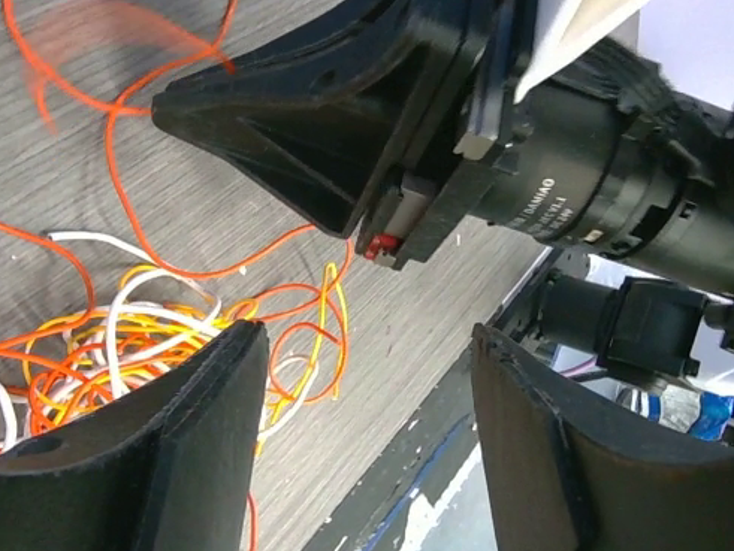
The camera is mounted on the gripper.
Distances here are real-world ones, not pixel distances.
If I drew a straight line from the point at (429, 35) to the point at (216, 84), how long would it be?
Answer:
approximately 8.7 centimeters
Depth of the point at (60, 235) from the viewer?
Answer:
approximately 20.2 centimeters
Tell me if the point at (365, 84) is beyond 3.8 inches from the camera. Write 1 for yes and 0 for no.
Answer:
1
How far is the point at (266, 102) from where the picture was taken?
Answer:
approximately 16.9 centimeters
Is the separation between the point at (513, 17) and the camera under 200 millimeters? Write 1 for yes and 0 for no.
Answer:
1
